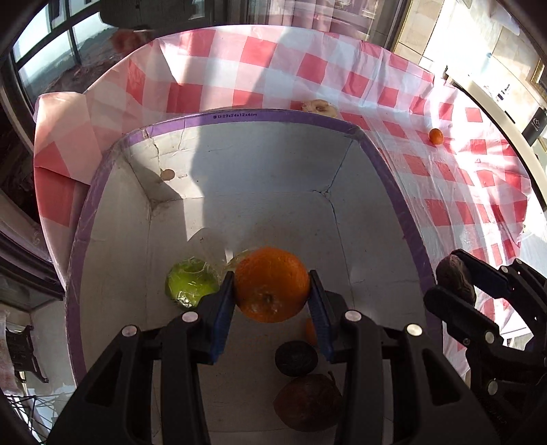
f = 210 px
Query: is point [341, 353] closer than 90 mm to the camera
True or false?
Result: true
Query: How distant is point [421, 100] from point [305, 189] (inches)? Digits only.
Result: 18.6
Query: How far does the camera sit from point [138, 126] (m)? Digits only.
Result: 0.214
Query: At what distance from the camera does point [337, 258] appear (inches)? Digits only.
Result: 9.6
